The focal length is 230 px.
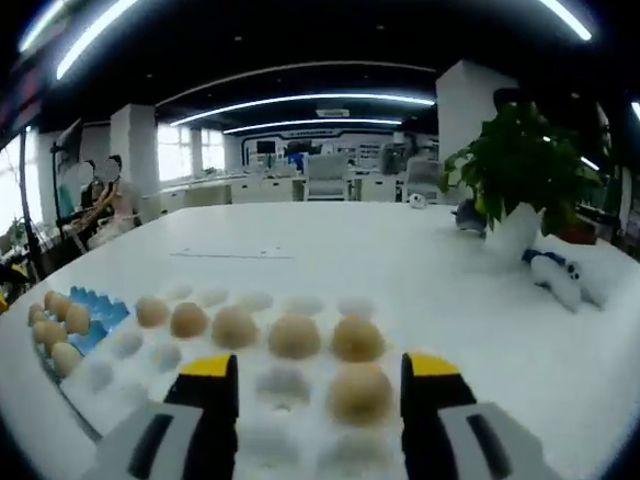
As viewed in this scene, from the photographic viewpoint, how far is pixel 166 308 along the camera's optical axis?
19.6 cm

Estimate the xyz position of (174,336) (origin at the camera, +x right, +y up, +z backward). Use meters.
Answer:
(-0.134, -0.088, -0.168)

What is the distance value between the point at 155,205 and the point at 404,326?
12.408 ft

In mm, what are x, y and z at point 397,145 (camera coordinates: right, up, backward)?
(2278, 2822, -6147)

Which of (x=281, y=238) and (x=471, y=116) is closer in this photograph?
(x=281, y=238)

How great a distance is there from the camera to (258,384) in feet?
0.435

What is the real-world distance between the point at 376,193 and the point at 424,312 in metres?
2.373

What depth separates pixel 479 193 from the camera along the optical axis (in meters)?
0.368

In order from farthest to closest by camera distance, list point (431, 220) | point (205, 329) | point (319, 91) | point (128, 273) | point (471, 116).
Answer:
point (319, 91)
point (471, 116)
point (431, 220)
point (128, 273)
point (205, 329)

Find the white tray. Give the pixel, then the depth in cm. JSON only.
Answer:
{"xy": [285, 444], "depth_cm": 9.0}

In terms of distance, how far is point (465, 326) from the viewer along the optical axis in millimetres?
215

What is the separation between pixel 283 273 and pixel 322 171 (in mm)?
2227

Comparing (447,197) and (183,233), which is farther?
(447,197)

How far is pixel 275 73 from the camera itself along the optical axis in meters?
3.246

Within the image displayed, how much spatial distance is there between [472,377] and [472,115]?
3.138 meters

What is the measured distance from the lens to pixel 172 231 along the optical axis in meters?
0.640

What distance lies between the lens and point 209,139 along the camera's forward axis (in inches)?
223.23

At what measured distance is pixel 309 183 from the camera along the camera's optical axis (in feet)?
8.166
